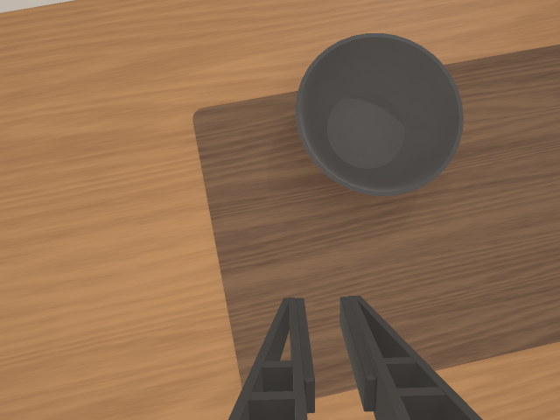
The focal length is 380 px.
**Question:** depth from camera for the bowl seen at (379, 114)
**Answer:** About 292 millimeters from the camera.

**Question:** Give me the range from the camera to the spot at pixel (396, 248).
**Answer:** The spot at pixel (396, 248) sits about 283 millimeters away.

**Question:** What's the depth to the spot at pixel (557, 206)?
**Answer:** Roughly 293 millimeters.

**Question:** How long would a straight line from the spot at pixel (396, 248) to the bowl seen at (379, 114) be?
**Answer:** The distance is about 104 millimeters.

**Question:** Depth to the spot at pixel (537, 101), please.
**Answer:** Looks like 303 millimeters.

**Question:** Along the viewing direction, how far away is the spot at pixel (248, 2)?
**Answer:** Close to 305 millimeters.

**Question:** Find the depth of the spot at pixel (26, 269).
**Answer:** Roughly 272 millimeters.

